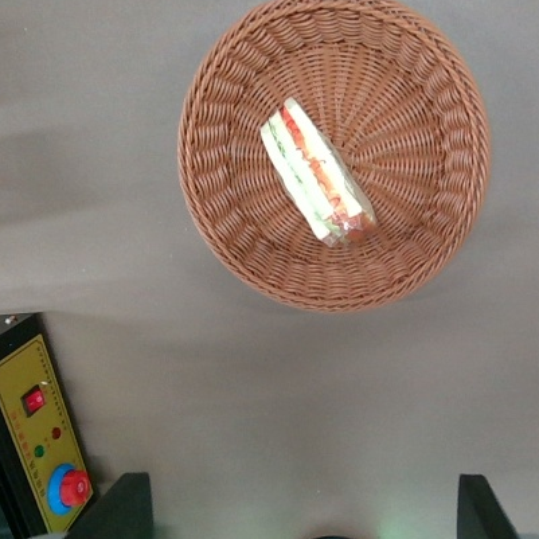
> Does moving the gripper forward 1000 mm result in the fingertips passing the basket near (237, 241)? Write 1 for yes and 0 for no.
1
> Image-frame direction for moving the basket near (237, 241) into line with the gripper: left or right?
right
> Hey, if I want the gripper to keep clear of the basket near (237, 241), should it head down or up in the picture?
down
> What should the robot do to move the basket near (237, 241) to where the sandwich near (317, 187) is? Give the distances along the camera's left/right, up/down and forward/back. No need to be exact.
right by 89 mm, up by 34 mm and back by 90 mm
